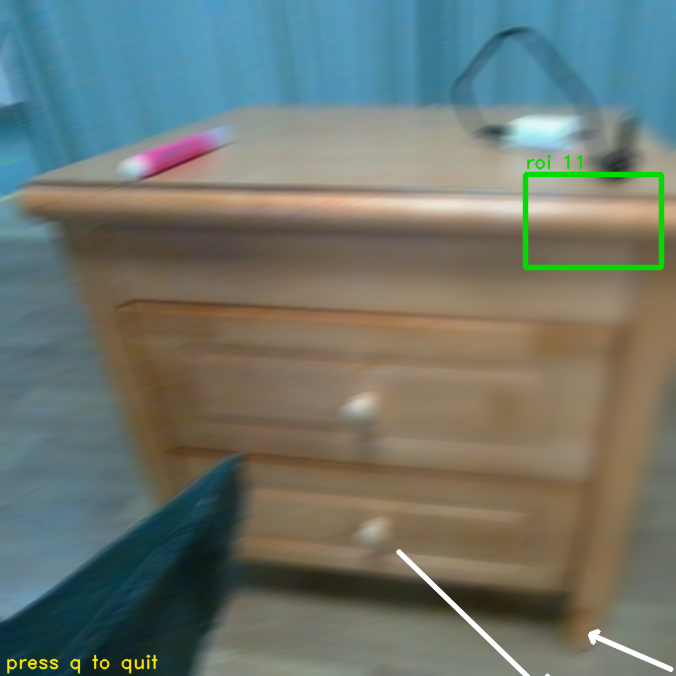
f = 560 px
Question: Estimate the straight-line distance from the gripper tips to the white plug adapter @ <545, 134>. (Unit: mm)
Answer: 400

